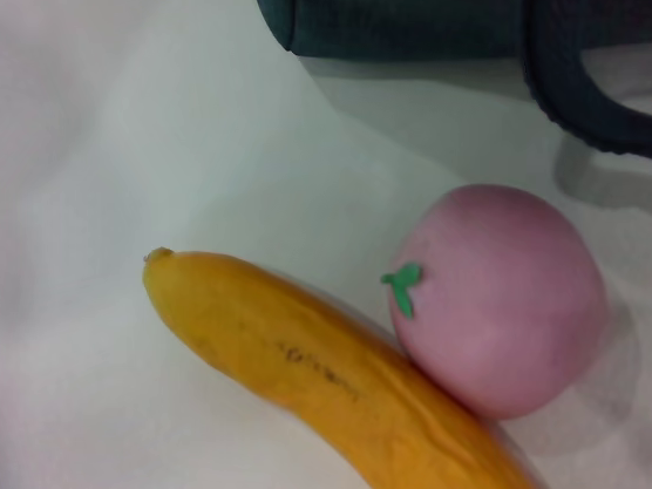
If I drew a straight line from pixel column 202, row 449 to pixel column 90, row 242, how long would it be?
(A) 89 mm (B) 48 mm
A
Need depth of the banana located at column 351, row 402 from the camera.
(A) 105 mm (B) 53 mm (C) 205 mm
C
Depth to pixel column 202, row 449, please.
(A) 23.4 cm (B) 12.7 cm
A
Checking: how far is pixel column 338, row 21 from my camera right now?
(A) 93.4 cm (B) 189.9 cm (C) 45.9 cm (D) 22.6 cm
D
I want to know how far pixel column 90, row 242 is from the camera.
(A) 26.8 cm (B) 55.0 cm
A
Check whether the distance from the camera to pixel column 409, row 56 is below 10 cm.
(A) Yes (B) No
B
